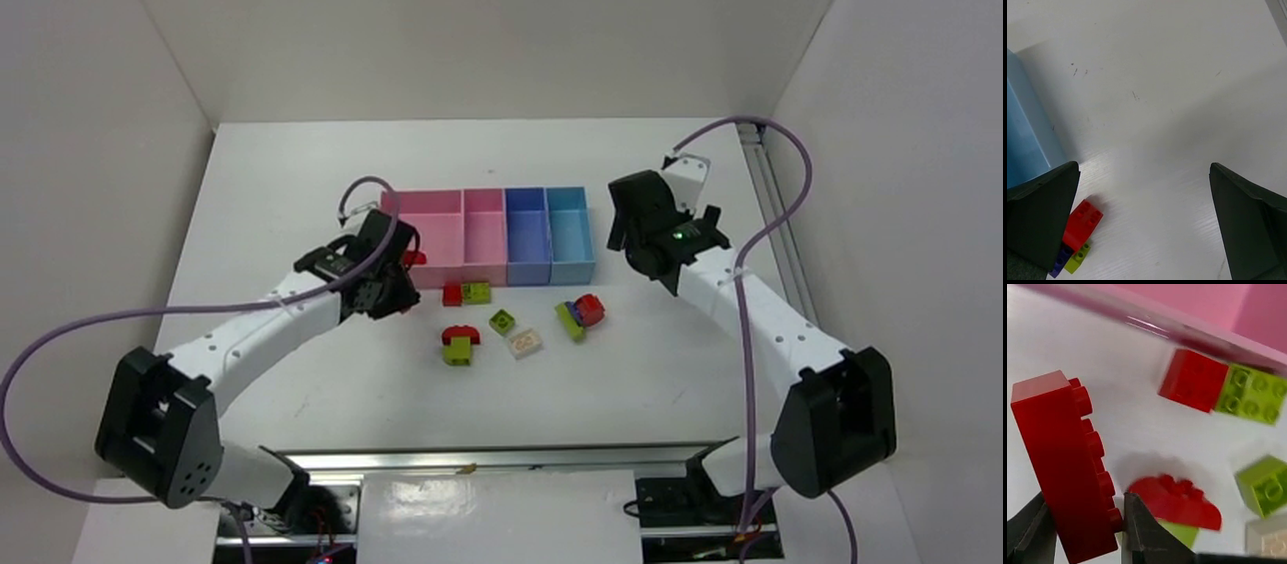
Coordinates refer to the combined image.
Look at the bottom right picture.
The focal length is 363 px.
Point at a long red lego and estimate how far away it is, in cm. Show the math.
Pixel: (1067, 466)
Opposite edges: (1037, 477), (1103, 454)
Size in the image = √((1103 - 1037)² + (477 - 454)²) = 70 px
Real size ≈ 2.3 cm
Distance from the camera = focal length × real size / size in the image = 363 × 2.3 / 70 = 11.9 cm
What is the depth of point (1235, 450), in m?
0.265
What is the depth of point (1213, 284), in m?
0.219
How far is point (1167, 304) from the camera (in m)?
0.217
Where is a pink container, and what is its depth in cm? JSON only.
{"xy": [1210, 290], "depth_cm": 22.0}
